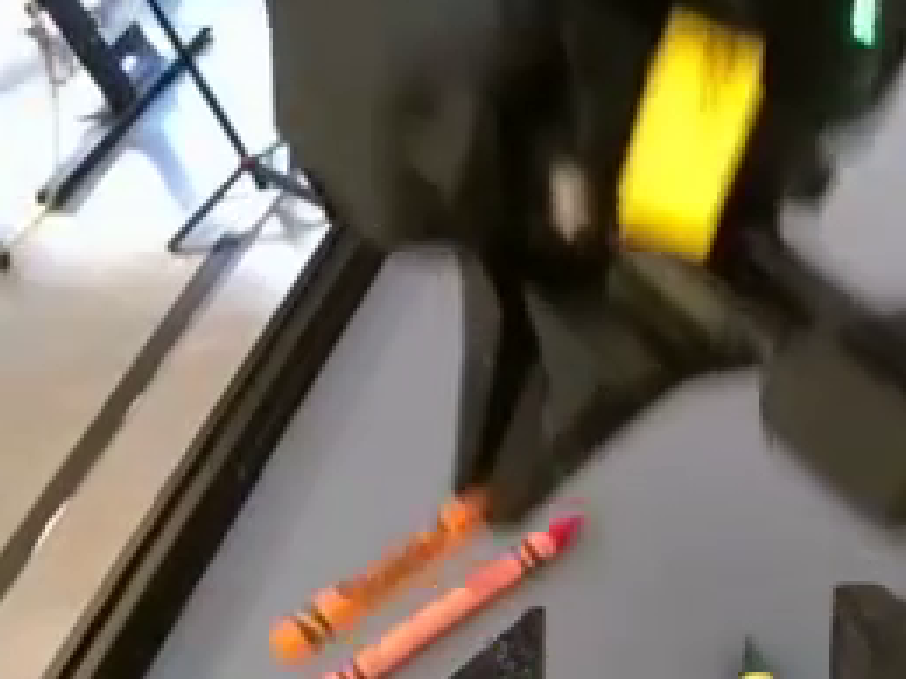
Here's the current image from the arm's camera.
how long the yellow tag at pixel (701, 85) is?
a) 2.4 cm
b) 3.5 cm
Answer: b
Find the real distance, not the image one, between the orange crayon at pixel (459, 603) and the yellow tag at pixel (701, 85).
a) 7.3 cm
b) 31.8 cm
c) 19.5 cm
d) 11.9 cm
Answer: c
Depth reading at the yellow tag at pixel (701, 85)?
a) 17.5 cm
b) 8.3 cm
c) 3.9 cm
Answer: a
